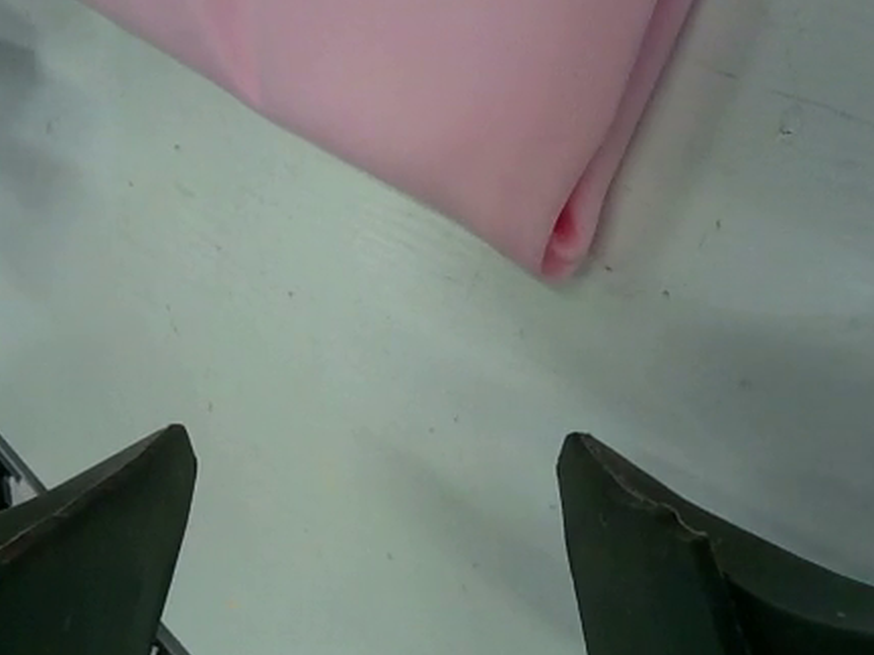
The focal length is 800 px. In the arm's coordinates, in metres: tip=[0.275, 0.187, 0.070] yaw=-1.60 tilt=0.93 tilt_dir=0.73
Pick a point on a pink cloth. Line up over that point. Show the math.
Pink cloth: pixel (463, 25)
Spot straight below the gripper: (545, 385)
Error right in the picture ≈ -0.012 m
Error up in the picture ≈ 0.080 m
Picture right, in the arm's axes = (cos(yaw), sin(yaw)) = (cos(-1.60), sin(-1.60)) = (-0.029, -1.000)
Picture up, in the arm's axes = (-sin(yaw), cos(yaw)) = (1.000, -0.029)
Move = error right × picture right + error up × picture up = -0.012 × (-0.029, -1.000) + 0.080 × (1.000, -0.029) = (0.080, 0.010) m
Goal = tip + move = (0.275, 0.187) + (0.080, 0.010) = (0.355, 0.197) m
Distance to move = √(0.080² + 0.010²) = 0.081 m
Lined up before moving (within 0.02 m)? 0.081 ≥ 0.02, so no
